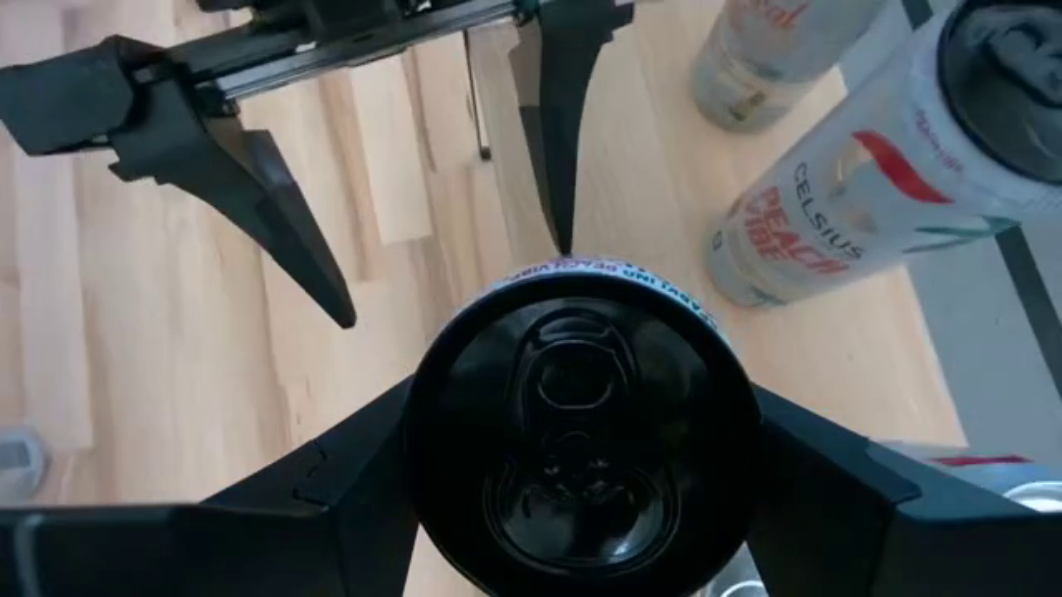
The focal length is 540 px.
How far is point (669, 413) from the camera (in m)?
0.085
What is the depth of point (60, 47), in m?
0.450
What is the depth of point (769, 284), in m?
0.225
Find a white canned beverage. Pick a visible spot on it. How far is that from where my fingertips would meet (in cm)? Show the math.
Where the fingertips would meet: at (579, 394), depth ≈ 10.9 cm
White canned beverage: at (579, 448), depth ≈ 8.5 cm
Ahead = object depth - fingertip depth = 8.5 - 10.9 = -2.4 cm
Right of the fingertips ≈ -0.2 cm
Down from the fingertips ≈ 0.5 cm
Distance = sqrt(ahead^2 + right^2 + down^2) = sqrt((-2.4)^2 + (-0.2)^2 + 0.5^2) = 2.5 cm
